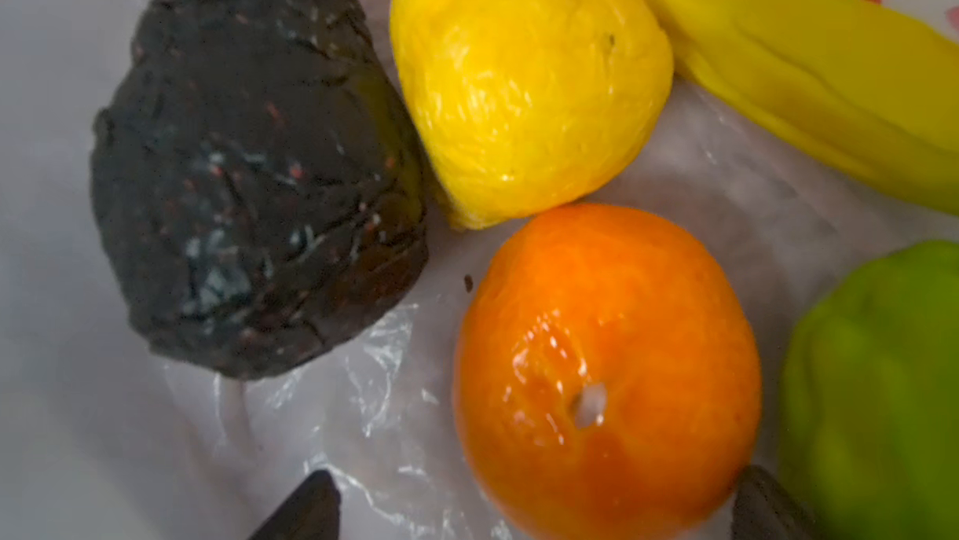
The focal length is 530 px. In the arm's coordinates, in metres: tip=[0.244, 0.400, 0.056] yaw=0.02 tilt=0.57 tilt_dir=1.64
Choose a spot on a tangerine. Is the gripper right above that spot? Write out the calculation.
Tangerine: at (604, 380)
Going straight down, the gripper lands at: (532, 495)
Gap right in the image ≈ 0.012 m
Gap up in the image ≈ 0.021 m
Image right, in the arm's axes = (cos(yaw), sin(yaw)) = (cos(0.02), sin(0.02)) = (1.000, 0.020)
Image up, in the arm's axes = (-sin(yaw), cos(yaw)) = (-0.020, 1.000)
Move = gap right × image right + gap up × image up = 0.012 × (1.000, 0.020) + 0.021 × (-0.020, 1.000) = (0.012, 0.021) m
Target = tip + move = (0.244, 0.400) + (0.012, 0.021) = (0.256, 0.421) m
Length of the move = √(0.012² + 0.021²) = 0.024 m
Lined up (within 0.02 m)? 0.024 ≥ 0.02, so no
